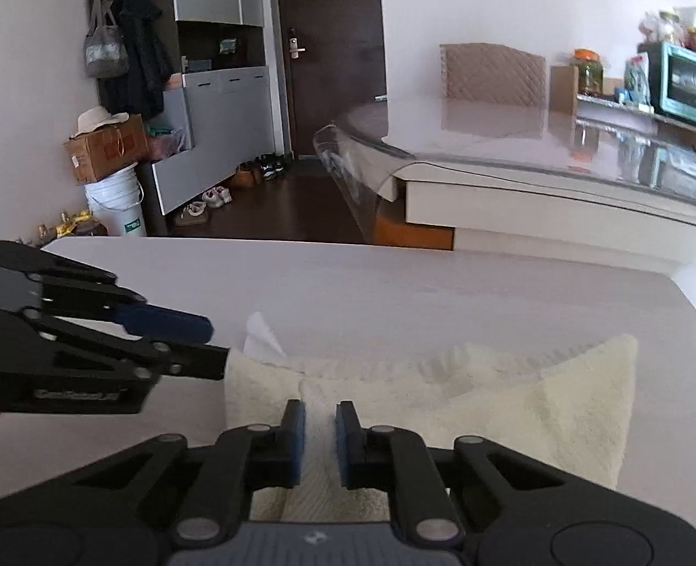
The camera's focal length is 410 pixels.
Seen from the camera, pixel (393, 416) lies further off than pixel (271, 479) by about 9.3 cm.
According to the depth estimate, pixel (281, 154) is 339.6 cm from the camera.
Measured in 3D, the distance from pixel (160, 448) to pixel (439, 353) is 20.3 cm.
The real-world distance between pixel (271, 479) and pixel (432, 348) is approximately 19.0 cm.
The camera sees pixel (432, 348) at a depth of 26.0 cm.
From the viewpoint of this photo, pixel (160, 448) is 7.7 cm away.
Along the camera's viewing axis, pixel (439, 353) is 25.4 cm out.
